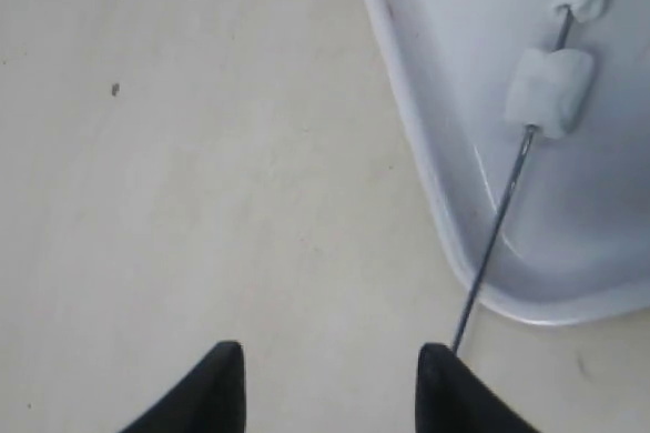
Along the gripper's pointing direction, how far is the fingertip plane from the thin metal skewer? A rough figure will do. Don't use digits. Three inches.
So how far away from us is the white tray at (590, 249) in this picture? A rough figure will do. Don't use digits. Six inches.
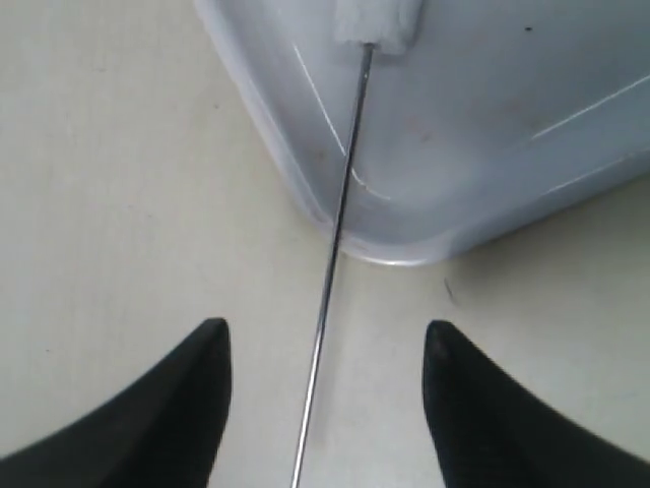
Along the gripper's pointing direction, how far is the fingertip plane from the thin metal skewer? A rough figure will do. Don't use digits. Two inches.
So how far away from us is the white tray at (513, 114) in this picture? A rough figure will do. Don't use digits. Five inches.
